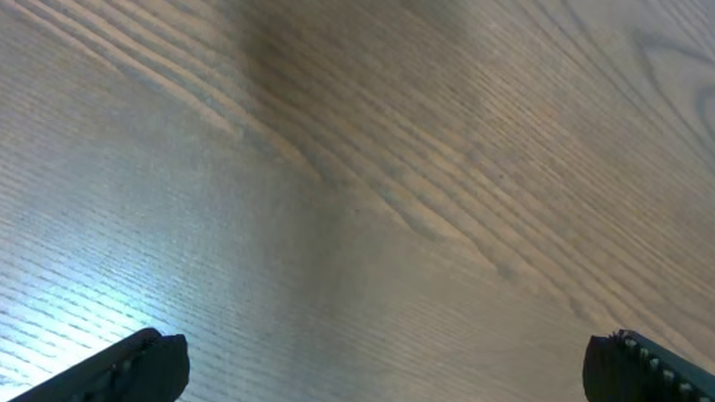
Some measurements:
**Question:** Distance of pixel (x=22, y=125) from the lens?
**Answer:** 27.5 centimetres

**Question:** Distance of pixel (x=555, y=220) from the lens?
**Answer:** 38.7 centimetres

**Question:** Distance of pixel (x=555, y=28) from the lens?
**Answer:** 37.8 centimetres

**Question:** Distance of pixel (x=246, y=399) from the lens?
**Answer:** 31.9 centimetres

**Question:** Distance of pixel (x=188, y=279) from the lens?
**Answer:** 30.5 centimetres

**Question:** Distance of pixel (x=620, y=26) from the lens?
**Answer:** 39.8 centimetres

**Question:** Find the real distance, not the image one, between pixel (x=188, y=279) and pixel (x=16, y=36).
**Answer:** 16.8 centimetres

